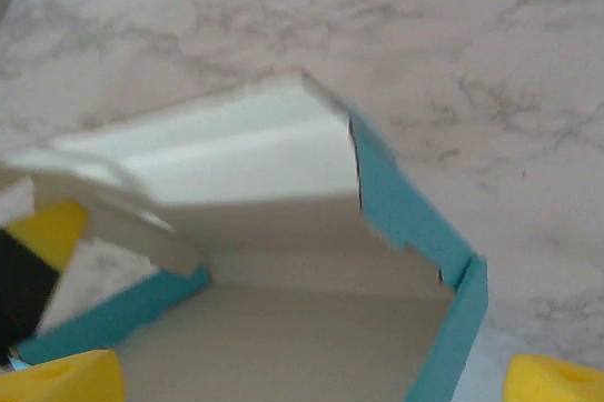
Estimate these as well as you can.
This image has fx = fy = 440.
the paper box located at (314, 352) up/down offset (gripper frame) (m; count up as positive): -0.071
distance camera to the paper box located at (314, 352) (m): 0.198
